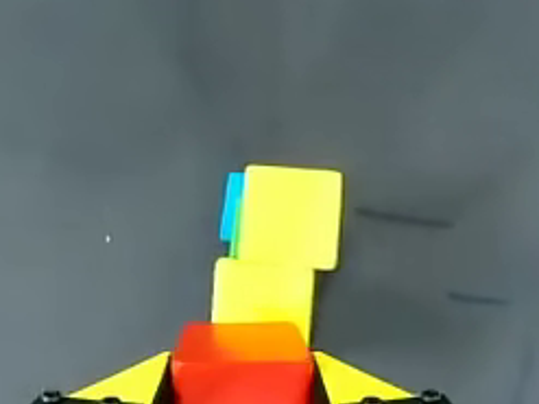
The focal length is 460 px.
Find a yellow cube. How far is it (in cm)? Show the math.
Position in the image: (291, 208)
Opposite edges: (241, 213), (339, 221)
Size in the image = √((339 - 241)² + (221 - 213)²) = 98 px
True size ≈ 3.0 cm
Distance from the camera = focal length · true size / size in the image = 460 · 3.0 / 98 = 14.1 cm
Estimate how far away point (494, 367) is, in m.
0.218
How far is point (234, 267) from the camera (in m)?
0.136
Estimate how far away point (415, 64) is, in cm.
23.3
